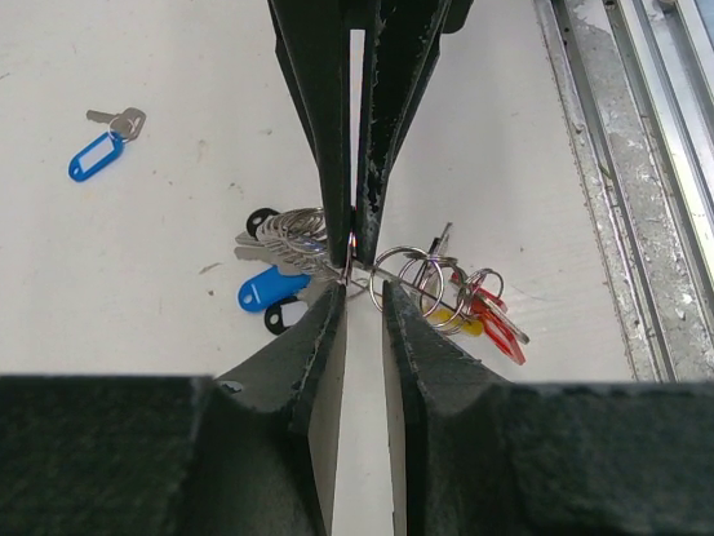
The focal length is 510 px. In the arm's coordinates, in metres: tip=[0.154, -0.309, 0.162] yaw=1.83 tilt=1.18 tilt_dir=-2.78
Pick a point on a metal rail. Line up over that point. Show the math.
Metal rail: pixel (675, 110)
Spot straight below the gripper: (430, 336)
Error right in the picture: about 0.144 m
Error up in the picture: about 0.125 m
Picture right, in the arm's axes = (cos(yaw), sin(yaw)) = (cos(1.83), sin(1.83)) = (-0.256, 0.967)
Picture up, in the arm's axes = (-sin(yaw), cos(yaw)) = (-0.967, -0.256)
Move = error right * picture right + error up * picture up = 0.144 * (-0.256, 0.967) + 0.125 * (-0.967, -0.256) = (-0.158, 0.107) m
New position = tip + move = (0.154, -0.309) + (-0.158, 0.107) = (-0.004, -0.202) m
Length of the move = sqrt((-0.158)^2 + 0.107^2) = 0.191 m
Lined up already (within 0.02 m)? 0.191 >= 0.02, so no
